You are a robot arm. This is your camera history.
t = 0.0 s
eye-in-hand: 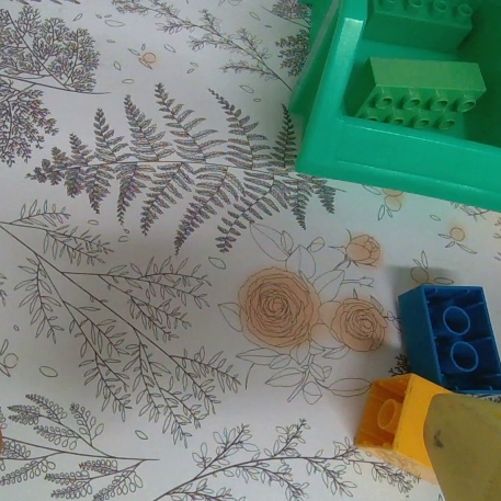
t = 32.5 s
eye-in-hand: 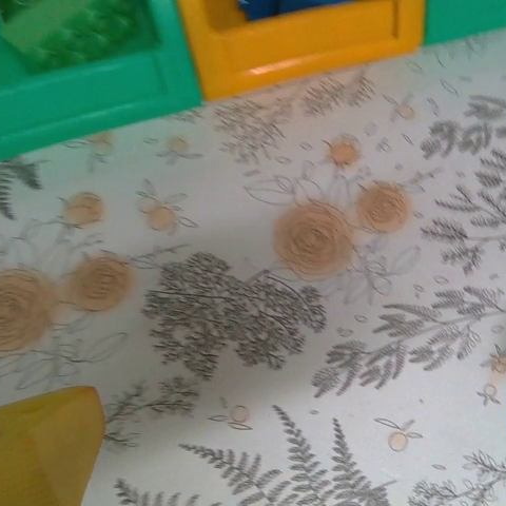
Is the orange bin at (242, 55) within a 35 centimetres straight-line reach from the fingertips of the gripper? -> Yes
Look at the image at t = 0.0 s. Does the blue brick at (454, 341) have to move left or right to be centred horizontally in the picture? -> Left
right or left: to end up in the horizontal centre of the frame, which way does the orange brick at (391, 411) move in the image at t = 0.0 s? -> Left
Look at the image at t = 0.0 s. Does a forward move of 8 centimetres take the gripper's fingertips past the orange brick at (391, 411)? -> Yes
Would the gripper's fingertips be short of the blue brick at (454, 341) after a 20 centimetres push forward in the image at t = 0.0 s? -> No
